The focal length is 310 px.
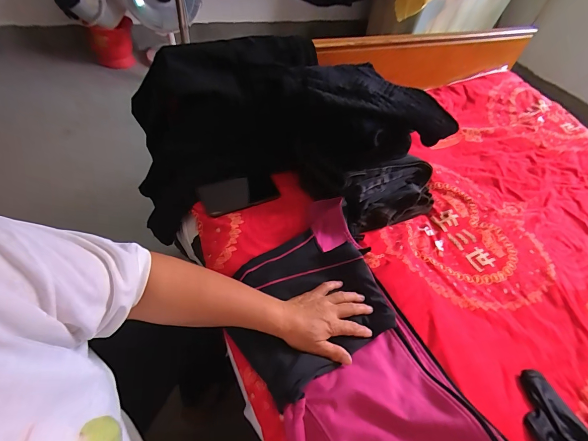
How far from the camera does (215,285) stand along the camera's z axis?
1.348 ft

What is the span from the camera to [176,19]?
1396mm

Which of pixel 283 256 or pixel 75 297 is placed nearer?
pixel 75 297

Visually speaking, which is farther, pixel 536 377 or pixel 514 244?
pixel 514 244

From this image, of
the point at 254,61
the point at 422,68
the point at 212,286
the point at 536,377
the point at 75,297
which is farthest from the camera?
the point at 422,68

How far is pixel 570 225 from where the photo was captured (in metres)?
0.793

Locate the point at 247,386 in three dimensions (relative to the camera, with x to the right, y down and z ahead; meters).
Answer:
(-0.068, 0.242, 0.452)

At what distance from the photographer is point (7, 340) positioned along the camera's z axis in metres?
0.212

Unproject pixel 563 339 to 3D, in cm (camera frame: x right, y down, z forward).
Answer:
(51.7, 22.8, 59.4)

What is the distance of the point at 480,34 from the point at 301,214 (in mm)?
875

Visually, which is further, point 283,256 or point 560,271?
point 560,271

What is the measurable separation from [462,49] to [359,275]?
2.882 feet

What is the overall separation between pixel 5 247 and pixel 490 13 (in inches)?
110.60

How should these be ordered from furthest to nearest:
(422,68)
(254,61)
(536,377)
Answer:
(422,68)
(254,61)
(536,377)

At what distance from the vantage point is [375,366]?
462 mm

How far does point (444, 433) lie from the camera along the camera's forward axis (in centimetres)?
39.0

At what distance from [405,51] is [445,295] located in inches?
27.49

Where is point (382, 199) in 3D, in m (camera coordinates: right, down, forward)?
(0.188, -0.045, 0.656)

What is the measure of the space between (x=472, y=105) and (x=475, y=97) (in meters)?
0.038

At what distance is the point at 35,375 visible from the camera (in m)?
0.223

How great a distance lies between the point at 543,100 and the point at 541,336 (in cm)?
90.3

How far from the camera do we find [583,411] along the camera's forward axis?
0.523 meters

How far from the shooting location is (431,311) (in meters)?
0.544
